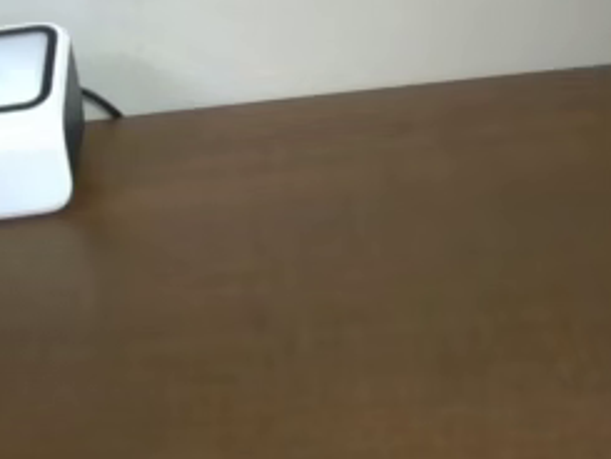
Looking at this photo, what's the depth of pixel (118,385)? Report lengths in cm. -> I'd say 36.6 centimetres.
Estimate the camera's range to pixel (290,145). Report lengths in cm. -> Somewhere near 55.9 centimetres.
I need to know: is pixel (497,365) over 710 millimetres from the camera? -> No.
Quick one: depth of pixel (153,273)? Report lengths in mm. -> Estimated at 439 millimetres.
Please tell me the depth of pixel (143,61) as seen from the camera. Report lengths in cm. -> Close to 60.6 centimetres.
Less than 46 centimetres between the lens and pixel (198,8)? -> No.
